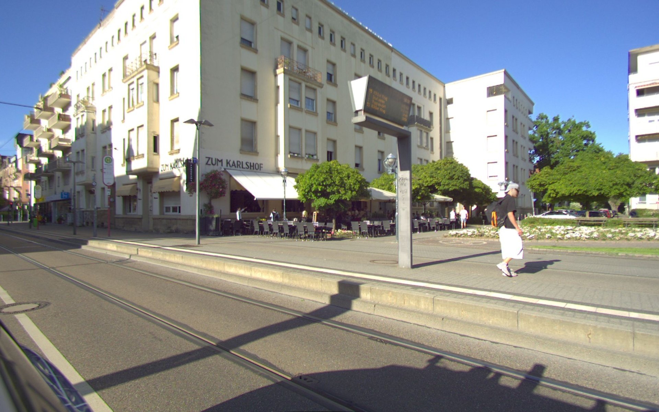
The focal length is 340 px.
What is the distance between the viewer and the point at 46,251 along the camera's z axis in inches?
550

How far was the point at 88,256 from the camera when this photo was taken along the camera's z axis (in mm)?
12223

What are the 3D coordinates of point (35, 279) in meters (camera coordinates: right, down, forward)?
(-6.59, 1.65, 7.81)

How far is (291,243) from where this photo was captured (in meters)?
14.7

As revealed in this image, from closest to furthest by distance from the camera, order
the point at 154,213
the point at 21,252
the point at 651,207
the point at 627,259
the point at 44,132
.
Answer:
the point at 627,259 < the point at 21,252 < the point at 154,213 < the point at 651,207 < the point at 44,132

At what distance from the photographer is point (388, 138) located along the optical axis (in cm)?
3602

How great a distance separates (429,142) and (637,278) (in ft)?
123

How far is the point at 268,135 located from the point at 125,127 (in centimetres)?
1110

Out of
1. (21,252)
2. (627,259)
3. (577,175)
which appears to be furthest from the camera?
(577,175)

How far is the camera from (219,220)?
18.5 metres

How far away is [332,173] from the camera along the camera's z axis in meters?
18.4

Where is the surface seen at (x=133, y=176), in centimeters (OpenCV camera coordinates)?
(-1426, -207, 2552)

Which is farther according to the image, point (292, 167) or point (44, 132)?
point (44, 132)

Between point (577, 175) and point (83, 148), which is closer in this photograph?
point (577, 175)

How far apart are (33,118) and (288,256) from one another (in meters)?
65.0

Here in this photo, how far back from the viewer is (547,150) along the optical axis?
63.3 m

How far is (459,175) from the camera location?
2979 centimetres

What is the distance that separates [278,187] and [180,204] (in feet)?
20.6

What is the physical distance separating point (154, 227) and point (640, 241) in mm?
26467

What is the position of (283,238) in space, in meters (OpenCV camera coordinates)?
(-2.25, 1.77, 18.78)

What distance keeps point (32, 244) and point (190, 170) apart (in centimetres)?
871

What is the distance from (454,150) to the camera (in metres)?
46.7

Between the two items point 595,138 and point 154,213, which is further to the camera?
point 595,138
